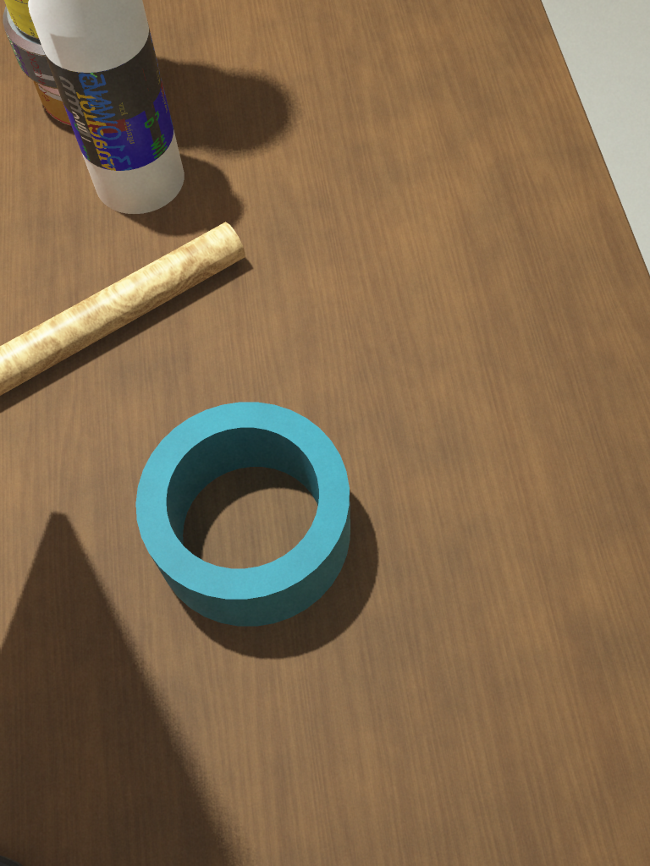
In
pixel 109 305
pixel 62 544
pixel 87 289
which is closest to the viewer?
pixel 62 544

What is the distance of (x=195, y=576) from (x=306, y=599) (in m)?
0.061

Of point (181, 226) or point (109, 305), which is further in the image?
point (181, 226)

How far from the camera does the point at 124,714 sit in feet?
1.478

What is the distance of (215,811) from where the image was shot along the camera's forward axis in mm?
429

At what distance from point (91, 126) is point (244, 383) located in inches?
6.86

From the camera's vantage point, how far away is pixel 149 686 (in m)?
0.456

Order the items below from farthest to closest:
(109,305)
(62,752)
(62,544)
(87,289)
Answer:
(87,289), (109,305), (62,544), (62,752)

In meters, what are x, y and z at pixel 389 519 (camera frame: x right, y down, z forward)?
(0.035, 0.047, 0.493)

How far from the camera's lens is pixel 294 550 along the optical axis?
43.6 centimetres

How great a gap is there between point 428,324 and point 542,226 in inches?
4.16

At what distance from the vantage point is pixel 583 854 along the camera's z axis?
0.415 meters

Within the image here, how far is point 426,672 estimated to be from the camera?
0.455m

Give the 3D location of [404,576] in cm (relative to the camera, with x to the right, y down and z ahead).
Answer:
(4.2, 7.5, 47.8)

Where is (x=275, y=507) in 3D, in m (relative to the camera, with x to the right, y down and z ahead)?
(-0.027, 0.041, 0.498)

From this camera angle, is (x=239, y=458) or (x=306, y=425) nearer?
(x=306, y=425)

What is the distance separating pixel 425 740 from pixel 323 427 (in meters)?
0.179

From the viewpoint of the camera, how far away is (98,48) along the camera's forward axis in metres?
0.481

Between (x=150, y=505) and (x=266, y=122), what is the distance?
1.027ft

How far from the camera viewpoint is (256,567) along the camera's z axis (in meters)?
0.433

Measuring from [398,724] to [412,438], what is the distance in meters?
0.157

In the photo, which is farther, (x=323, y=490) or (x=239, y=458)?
(x=239, y=458)

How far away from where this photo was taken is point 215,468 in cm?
49.7
